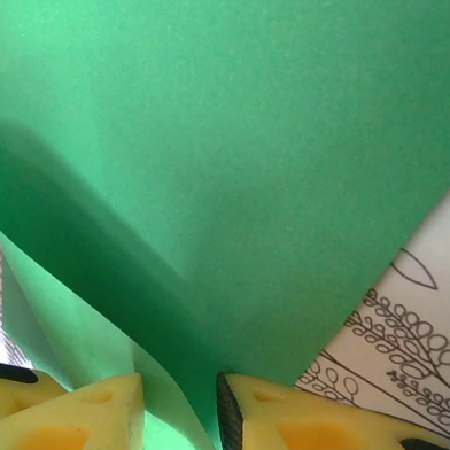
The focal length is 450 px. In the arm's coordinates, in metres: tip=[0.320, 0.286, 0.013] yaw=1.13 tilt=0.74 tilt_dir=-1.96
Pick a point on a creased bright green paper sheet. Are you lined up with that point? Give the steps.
Creased bright green paper sheet: pixel (219, 132)
Going straight down, the gripper lands at: (187, 392)
Offset right in the image ≈ 0.004 m
Offset up in the image ≈ 0.055 m
Image right, in the arm's axes = (cos(yaw), sin(yaw)) = (cos(1.13), sin(1.13)) = (0.427, 0.904)
Image up, in the arm's axes = (-sin(yaw), cos(yaw)) = (-0.904, 0.427)
Move = offset right · image right + offset up · image up = 0.004 · (0.427, 0.904) + 0.055 · (-0.904, 0.427) = (-0.048, 0.027) m
New position = tip + move = (0.320, 0.286) + (-0.048, 0.027) = (0.272, 0.313) m
Distance to move = √((-0.048)² + 0.027²) = 0.055 m
Lined up (within 0.02 m)? 0.055 ≥ 0.02, so no
